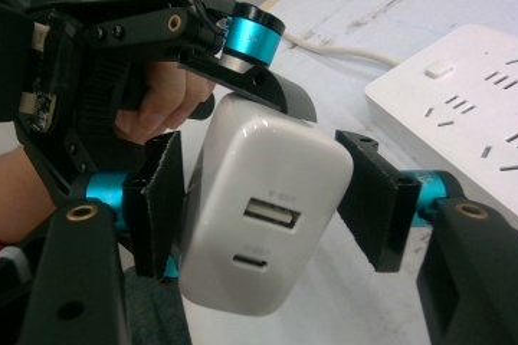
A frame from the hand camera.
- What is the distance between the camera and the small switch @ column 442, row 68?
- Somewhere near 20.4 cm.
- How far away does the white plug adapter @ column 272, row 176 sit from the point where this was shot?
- Its depth is about 9.1 cm.
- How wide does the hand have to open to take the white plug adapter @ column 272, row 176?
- I'd put it at 4.4 cm.
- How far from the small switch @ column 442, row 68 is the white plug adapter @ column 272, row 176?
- My estimate is 18.3 cm.
